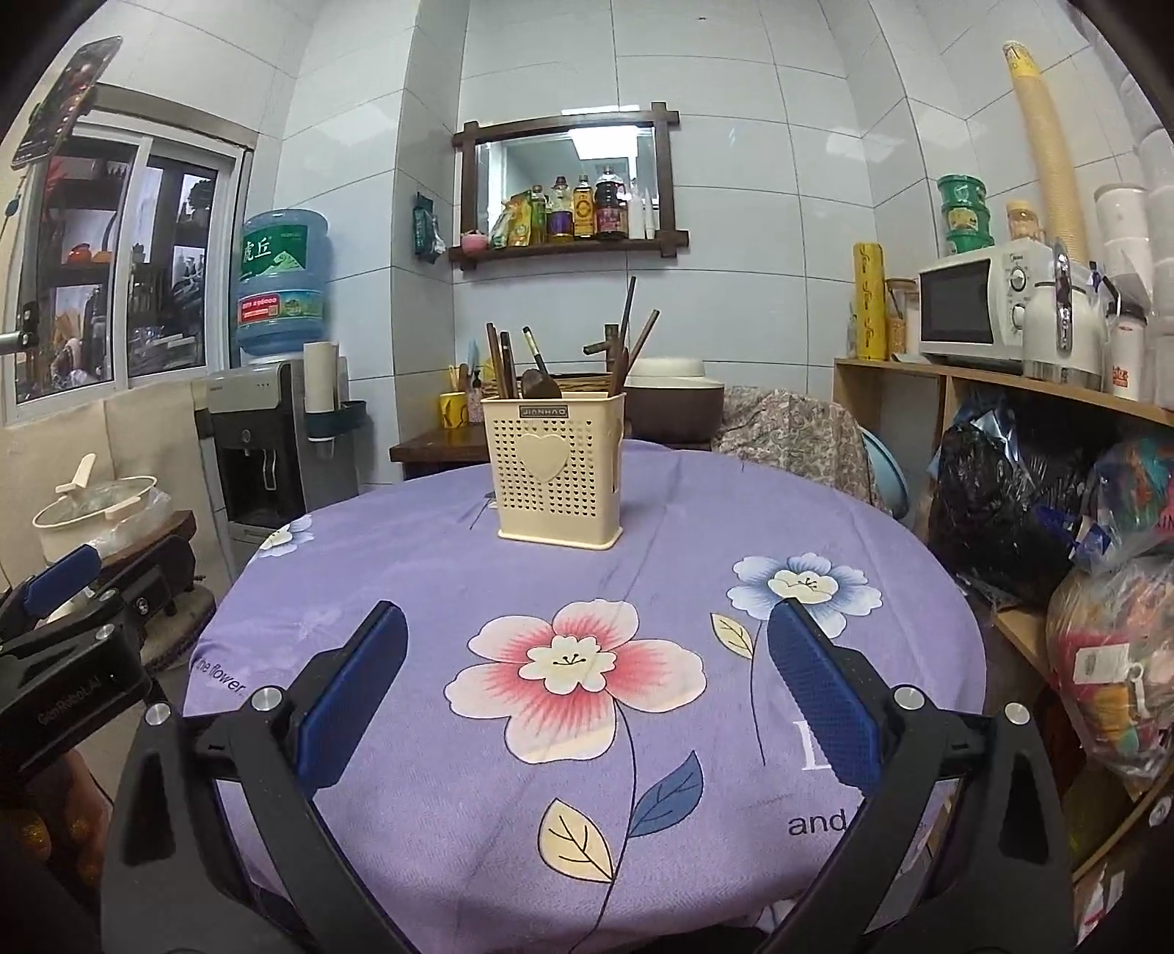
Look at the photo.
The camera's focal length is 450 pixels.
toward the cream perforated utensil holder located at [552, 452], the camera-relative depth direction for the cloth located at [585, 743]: farther
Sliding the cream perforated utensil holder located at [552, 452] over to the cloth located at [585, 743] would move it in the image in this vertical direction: down.
